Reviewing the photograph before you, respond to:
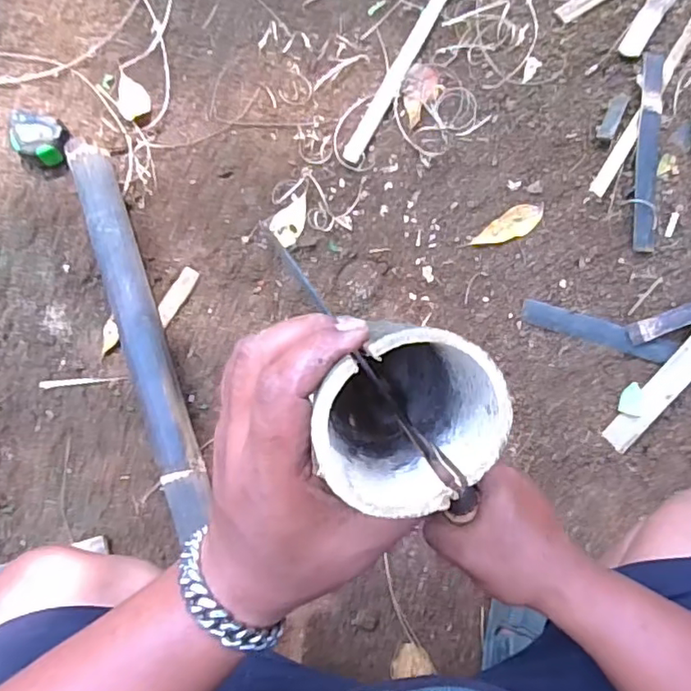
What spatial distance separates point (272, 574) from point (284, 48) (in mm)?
834

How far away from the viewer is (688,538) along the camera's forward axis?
409 mm

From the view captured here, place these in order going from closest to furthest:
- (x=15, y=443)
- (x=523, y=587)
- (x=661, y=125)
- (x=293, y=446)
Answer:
(x=293, y=446) < (x=523, y=587) < (x=661, y=125) < (x=15, y=443)

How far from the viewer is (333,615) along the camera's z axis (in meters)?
0.748

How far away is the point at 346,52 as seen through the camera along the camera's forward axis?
0.896m

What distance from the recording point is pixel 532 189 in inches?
31.63

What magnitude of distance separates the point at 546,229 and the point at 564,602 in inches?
21.88

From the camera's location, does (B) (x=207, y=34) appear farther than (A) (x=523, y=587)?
Yes

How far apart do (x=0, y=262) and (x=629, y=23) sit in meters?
0.922

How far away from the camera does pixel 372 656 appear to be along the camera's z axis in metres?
0.732

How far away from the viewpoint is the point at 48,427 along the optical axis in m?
0.826

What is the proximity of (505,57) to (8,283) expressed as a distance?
763 mm

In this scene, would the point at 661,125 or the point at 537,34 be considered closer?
the point at 661,125

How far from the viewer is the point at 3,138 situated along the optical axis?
915 mm

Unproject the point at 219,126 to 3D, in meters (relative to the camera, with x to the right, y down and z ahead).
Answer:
(-0.173, -0.307, 0.885)

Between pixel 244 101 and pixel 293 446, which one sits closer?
pixel 293 446

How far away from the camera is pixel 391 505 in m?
0.228

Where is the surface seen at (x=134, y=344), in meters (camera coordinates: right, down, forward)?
(-0.261, 0.002, 0.779)

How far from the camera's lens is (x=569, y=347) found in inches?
30.02

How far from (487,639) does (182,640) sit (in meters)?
0.550

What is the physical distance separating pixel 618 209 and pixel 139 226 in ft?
2.154

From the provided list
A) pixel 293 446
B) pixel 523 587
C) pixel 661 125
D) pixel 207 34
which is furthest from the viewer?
pixel 207 34

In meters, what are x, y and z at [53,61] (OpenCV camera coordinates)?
(-0.419, -0.409, 0.937)
